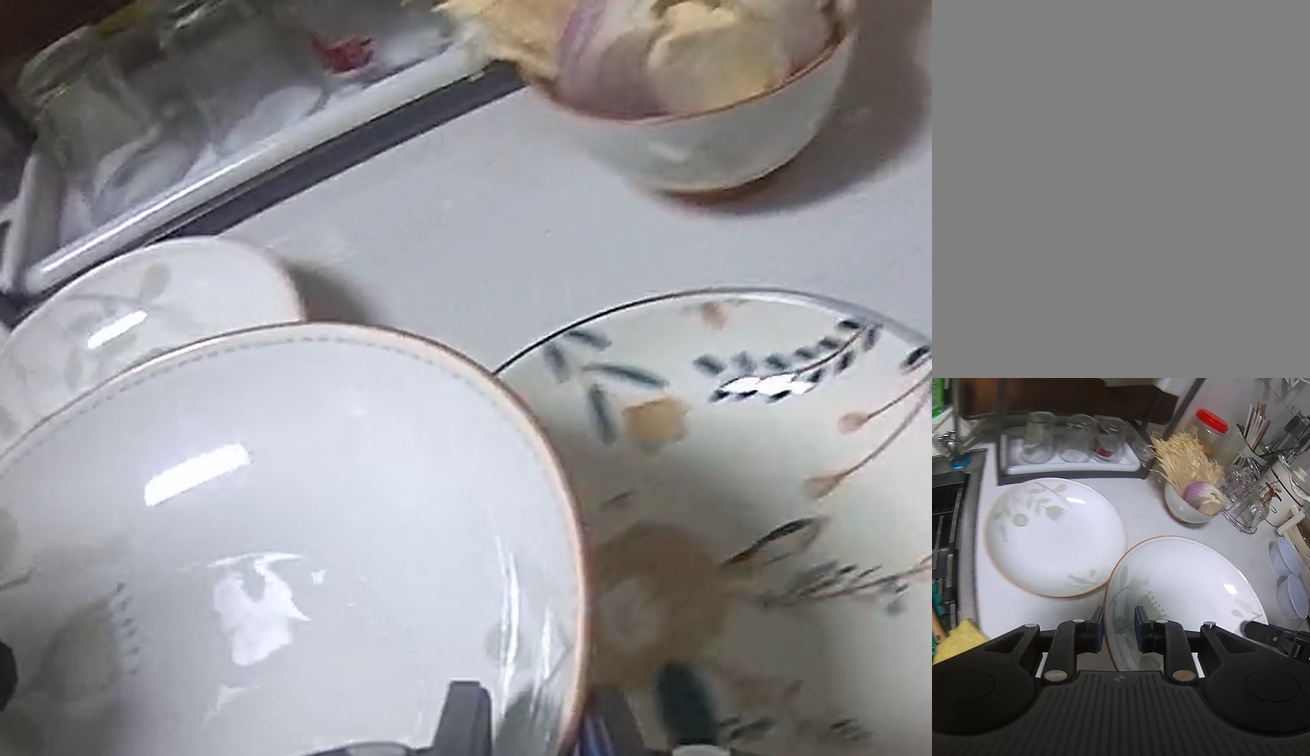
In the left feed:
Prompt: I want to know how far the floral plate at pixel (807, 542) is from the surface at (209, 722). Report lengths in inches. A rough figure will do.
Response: around 6 inches

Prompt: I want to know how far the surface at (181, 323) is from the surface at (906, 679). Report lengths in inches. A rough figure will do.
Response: around 12 inches

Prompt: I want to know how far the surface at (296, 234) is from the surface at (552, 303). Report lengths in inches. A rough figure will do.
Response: around 5 inches

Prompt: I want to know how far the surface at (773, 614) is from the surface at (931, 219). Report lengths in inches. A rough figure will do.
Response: around 6 inches

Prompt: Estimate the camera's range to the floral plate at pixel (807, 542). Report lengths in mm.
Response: around 275 millimetres

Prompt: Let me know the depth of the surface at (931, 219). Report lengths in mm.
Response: around 337 millimetres

